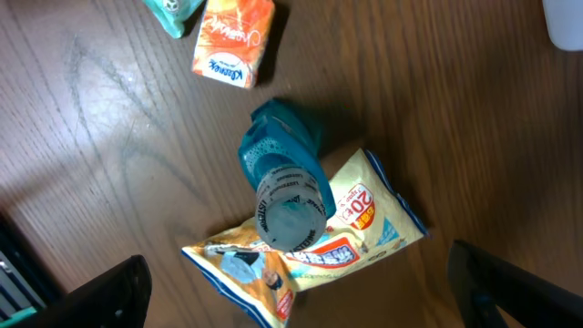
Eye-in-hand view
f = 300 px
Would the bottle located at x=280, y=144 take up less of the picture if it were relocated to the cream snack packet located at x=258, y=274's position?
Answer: yes
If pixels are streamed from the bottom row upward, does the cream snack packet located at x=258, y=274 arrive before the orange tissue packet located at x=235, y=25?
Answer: yes
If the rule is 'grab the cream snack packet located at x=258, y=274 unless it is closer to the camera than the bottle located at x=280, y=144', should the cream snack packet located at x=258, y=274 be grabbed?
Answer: yes
